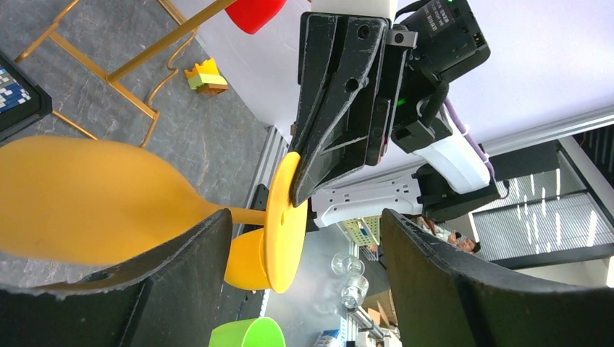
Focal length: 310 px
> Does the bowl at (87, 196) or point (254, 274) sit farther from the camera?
Point (254, 274).
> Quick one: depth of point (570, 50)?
25.4 inches.
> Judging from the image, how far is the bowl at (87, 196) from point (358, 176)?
32.9 inches.
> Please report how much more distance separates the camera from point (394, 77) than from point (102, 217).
2.2 inches.
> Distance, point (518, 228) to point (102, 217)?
181.3 inches.
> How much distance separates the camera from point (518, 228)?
151.9 inches.
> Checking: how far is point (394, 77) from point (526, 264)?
173.6 inches.
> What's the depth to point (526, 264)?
144.8 inches.
